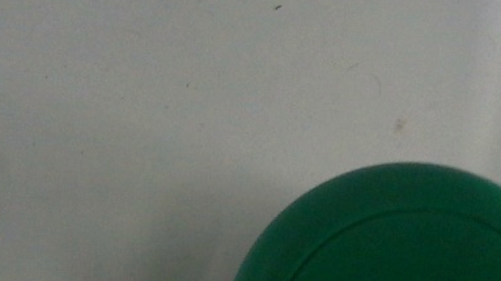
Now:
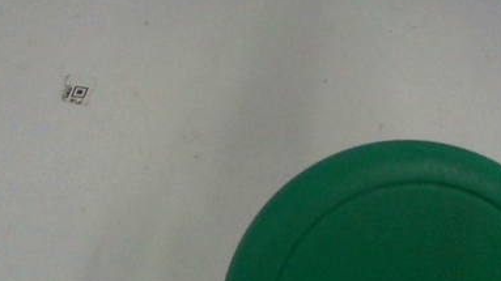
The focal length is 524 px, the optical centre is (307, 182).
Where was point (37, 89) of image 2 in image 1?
out of view
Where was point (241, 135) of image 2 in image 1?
[93, 155]
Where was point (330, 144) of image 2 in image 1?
[290, 172]
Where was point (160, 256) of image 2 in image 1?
out of view
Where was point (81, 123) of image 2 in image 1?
out of view
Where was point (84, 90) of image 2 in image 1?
out of view
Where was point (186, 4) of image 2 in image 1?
out of view
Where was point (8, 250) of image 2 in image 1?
out of view
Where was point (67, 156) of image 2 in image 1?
out of view
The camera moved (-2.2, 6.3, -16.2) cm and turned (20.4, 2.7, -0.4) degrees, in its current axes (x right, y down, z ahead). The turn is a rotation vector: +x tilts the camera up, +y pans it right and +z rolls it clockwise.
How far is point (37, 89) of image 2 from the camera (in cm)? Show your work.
Same point in image 1: out of view, so can't triangulate
Depth: about 28.7 cm
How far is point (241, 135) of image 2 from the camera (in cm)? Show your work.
Same point in image 1: (93, 155)
Lens distortion: small
With the camera's turn undone = (93, 155) rotated by (-20.4, -2.7, 0.4) degrees = (52, 347)
Disparity in y = 347 - 135 = 212 px
Pixels from centre = 347 - 182 = 165 px
Depth = (focal length * move down - pixels from centre * move ahead) / disparity = (524 * 6.3 - 165 * (-16.2)) / 212 = (3301.2 - (-2673)) / 212 = 5974.2 / 212 = 28.2 cm
